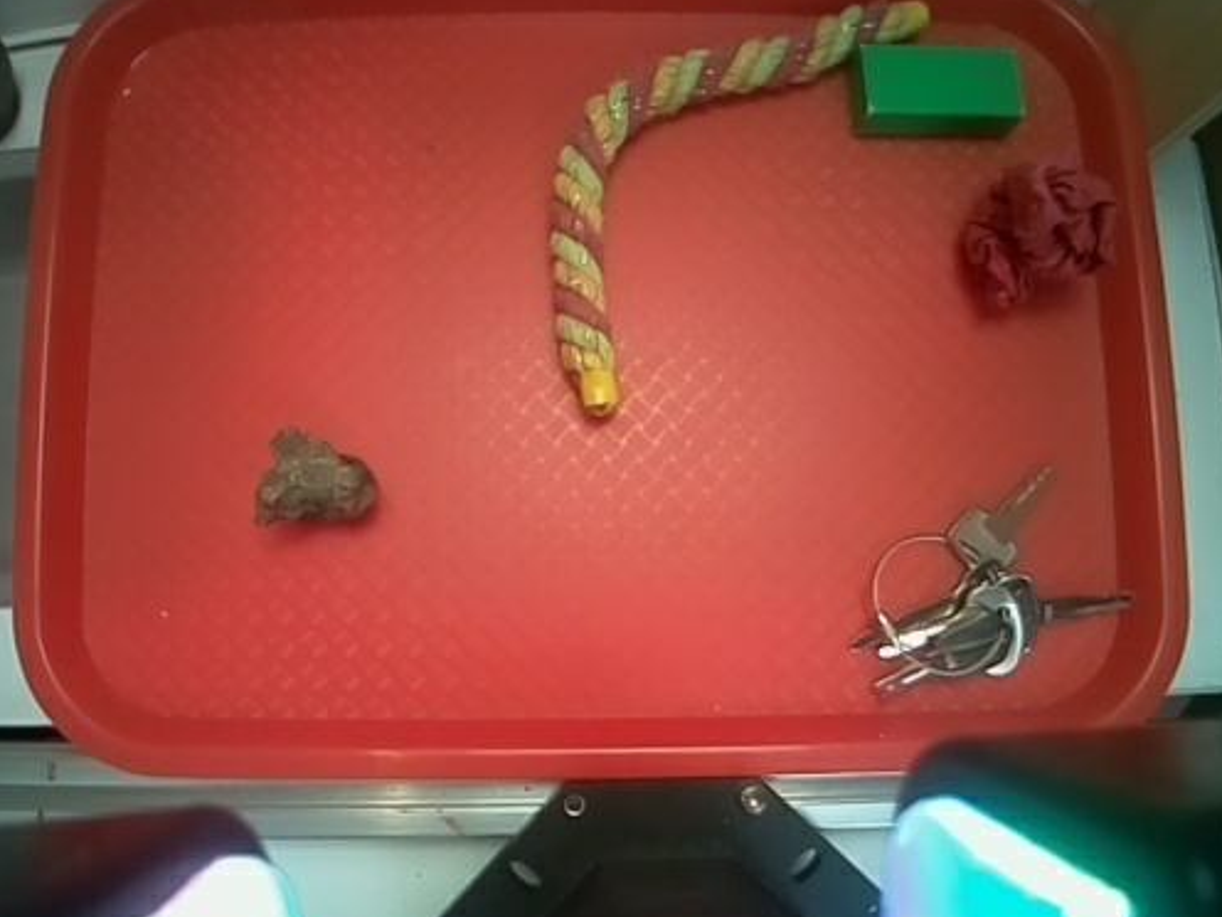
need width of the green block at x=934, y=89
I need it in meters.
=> 0.033 m
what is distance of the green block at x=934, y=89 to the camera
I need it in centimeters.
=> 28.9 cm
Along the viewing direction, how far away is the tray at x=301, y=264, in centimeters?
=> 29.0 cm
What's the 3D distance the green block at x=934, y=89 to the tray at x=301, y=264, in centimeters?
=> 24.1 cm
